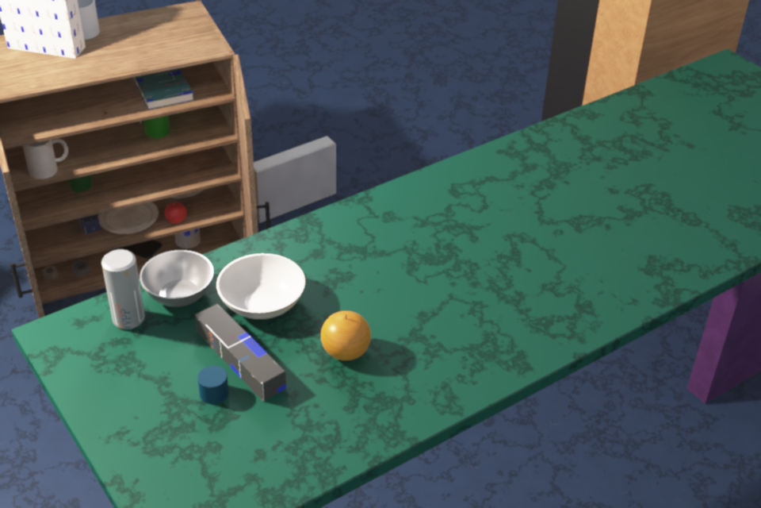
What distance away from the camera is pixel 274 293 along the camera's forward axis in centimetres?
187.2

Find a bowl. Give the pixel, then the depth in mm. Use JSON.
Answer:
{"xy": [261, 286], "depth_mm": 1884}

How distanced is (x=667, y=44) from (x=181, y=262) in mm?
1432

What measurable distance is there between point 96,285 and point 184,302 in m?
1.429

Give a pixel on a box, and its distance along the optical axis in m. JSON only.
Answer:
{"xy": [241, 352], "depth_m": 1.714}

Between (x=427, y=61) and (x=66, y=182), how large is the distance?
161.0 cm

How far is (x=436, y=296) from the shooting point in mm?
1881

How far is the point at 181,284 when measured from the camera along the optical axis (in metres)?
1.884

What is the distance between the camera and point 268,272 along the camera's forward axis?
1.889m

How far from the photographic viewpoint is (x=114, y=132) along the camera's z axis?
9.978ft

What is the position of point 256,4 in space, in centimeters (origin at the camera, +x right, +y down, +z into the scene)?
(-50.9, -102.3, 448.3)

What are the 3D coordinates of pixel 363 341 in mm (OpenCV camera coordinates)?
(-27, 138, 1724)

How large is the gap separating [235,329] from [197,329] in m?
0.078

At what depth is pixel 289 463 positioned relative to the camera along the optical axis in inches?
62.98

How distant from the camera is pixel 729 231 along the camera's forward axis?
203.4 centimetres

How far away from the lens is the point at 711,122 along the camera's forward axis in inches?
91.03

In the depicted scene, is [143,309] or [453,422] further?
[143,309]

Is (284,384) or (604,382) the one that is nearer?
(284,384)

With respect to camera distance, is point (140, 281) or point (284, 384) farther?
point (140, 281)
